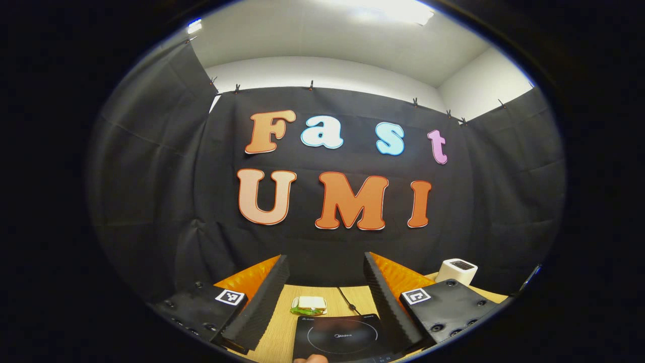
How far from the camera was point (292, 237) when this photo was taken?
0.735 meters

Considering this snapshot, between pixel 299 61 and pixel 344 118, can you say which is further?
pixel 299 61

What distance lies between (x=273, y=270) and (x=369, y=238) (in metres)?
0.736

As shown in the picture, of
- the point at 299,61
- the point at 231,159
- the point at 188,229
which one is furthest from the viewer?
the point at 299,61

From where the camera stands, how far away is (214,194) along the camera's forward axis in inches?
28.27

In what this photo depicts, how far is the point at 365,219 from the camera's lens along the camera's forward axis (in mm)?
759

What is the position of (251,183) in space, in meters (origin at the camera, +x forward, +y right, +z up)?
(0.754, -0.356, -0.008)

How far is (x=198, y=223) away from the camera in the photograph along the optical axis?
0.644m

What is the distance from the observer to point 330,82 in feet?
4.921

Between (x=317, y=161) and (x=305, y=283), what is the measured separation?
0.733 m

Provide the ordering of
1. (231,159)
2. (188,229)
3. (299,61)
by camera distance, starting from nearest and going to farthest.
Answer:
(188,229) → (231,159) → (299,61)

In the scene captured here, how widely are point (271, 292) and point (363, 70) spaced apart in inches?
93.98

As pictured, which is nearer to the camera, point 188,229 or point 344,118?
point 188,229

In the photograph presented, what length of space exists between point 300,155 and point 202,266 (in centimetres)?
90.4

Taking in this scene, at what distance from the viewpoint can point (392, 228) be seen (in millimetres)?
764

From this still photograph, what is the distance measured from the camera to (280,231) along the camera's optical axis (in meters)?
0.736

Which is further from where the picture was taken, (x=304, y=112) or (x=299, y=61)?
(x=299, y=61)

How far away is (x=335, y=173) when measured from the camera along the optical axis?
785 mm

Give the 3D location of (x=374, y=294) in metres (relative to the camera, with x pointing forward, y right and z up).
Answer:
(0.088, 0.039, -0.096)

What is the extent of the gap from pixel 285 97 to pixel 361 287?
4.464 ft

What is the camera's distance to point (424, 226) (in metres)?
0.779

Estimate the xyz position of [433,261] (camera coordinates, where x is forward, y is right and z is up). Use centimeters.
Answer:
(75.5, 74.3, -60.1)

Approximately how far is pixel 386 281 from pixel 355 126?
92.7 centimetres
